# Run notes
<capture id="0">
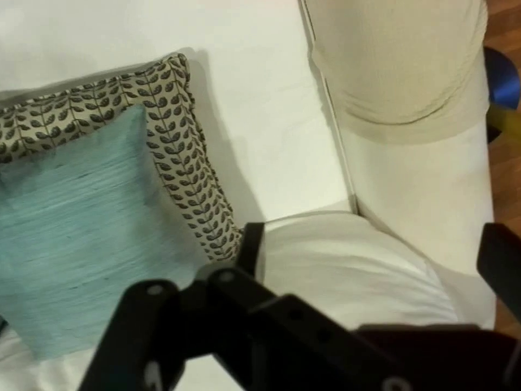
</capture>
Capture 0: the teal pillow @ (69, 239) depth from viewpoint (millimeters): 580
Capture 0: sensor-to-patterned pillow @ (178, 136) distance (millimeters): 703
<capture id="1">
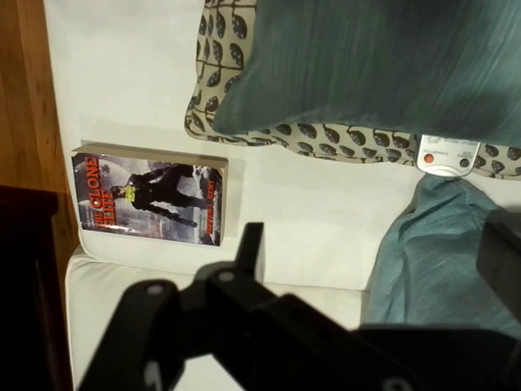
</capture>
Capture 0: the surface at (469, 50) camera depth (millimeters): 601
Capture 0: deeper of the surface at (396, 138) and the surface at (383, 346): surface at (396, 138)
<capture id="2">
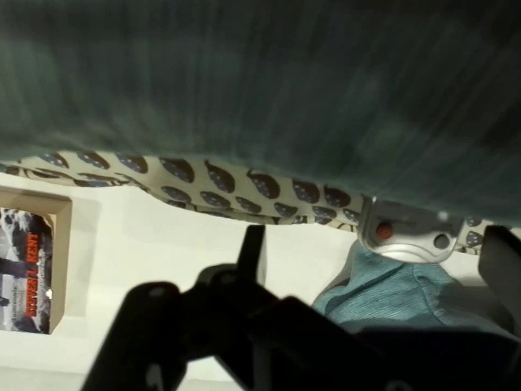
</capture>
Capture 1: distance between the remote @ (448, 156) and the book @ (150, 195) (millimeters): 332
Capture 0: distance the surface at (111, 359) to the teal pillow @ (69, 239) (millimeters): 545
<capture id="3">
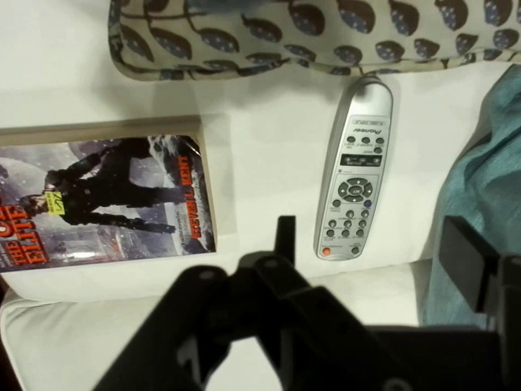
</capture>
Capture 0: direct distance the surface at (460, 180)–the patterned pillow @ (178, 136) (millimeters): 503
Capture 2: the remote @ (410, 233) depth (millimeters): 176
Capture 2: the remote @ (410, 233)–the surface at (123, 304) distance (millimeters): 125
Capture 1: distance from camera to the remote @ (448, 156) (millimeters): 302
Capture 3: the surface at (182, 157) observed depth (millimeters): 290
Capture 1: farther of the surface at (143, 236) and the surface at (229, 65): surface at (143, 236)
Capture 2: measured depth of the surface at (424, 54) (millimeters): 62
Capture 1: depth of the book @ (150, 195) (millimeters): 483
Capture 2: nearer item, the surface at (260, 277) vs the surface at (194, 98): surface at (194, 98)
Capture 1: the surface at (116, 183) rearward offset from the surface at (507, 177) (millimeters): 113
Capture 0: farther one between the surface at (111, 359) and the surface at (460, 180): surface at (460, 180)
